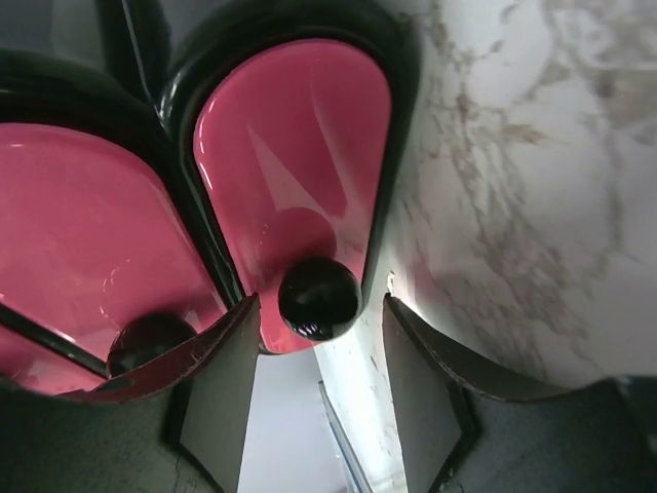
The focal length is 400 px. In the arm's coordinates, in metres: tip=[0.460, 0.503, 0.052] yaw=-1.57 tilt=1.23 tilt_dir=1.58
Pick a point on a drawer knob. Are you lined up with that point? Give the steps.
Drawer knob: at (319, 296)
Going straight down, the gripper lands at: (321, 303)
Offset right in the picture ≈ 0.005 m
Offset up in the picture ≈ 0.013 m
Picture right, in the arm's axes = (cos(yaw), sin(yaw)) = (cos(-1.57), sin(-1.57)) = (0.001, -1.000)
Picture up, in the arm's axes = (-sin(yaw), cos(yaw)) = (1.000, 0.001)
Move = offset right × picture right + offset up × picture up = 0.005 × (0.001, -1.000) + 0.013 × (1.000, 0.001) = (0.013, -0.005) m
Target = tip + move = (0.460, 0.503) + (0.013, -0.005) = (0.473, 0.498) m
Distance to move = √(0.013² + (-0.005)²) = 0.014 m
Lined up (within 0.02 m)? 0.014 < 0.02, so yes
